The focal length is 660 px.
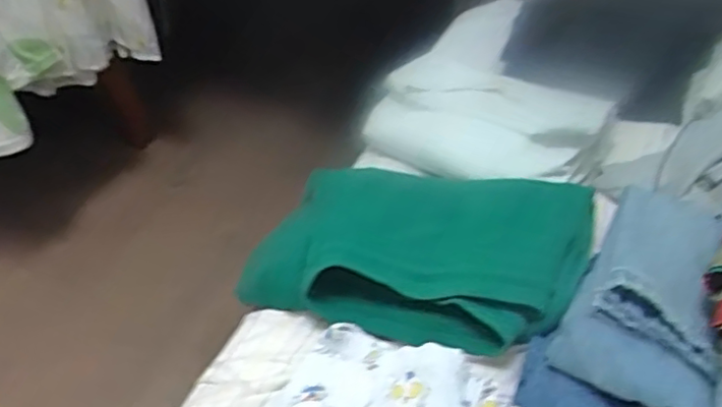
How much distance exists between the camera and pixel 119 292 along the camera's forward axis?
159.8 cm

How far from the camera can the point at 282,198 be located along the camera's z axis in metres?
1.501

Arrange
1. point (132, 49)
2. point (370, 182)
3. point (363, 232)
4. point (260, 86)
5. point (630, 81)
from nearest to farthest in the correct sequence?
point (363, 232)
point (370, 182)
point (630, 81)
point (132, 49)
point (260, 86)

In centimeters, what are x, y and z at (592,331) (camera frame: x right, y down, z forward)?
(16.4, 9.1, 46.5)

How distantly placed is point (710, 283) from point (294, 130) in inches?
42.55

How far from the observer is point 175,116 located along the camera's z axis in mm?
1520

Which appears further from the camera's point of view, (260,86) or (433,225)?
(260,86)

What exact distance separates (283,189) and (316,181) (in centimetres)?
84.7

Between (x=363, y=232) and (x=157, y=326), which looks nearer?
(x=363, y=232)

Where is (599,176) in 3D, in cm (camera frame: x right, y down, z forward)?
(24.1, -2.7, 66.3)

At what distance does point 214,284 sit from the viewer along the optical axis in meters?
1.607

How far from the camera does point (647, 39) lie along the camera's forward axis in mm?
890

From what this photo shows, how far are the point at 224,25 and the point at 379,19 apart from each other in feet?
1.327

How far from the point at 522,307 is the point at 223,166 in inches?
44.41

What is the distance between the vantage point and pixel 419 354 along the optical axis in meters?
0.485

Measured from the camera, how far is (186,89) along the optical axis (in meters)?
1.532

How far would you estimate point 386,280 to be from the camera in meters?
0.544

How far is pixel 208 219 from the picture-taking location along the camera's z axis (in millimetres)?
1577

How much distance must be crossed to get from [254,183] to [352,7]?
0.520 m

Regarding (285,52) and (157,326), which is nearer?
(285,52)

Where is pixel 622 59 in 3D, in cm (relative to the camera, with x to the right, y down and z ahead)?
(37.5, -20.6, 93.9)

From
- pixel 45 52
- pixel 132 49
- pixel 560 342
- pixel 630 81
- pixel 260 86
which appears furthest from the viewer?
pixel 260 86

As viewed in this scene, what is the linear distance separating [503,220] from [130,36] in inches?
35.36
